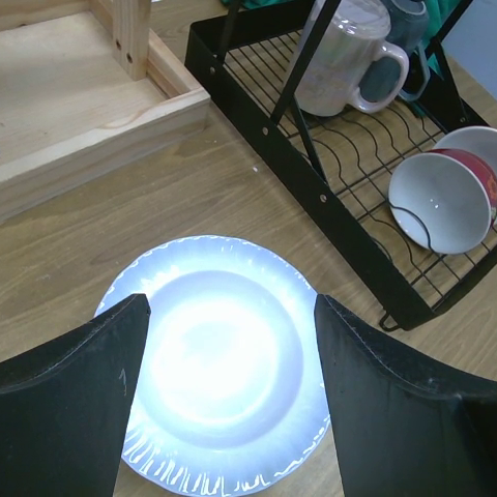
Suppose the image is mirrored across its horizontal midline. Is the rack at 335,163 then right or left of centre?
right
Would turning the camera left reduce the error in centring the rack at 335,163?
no
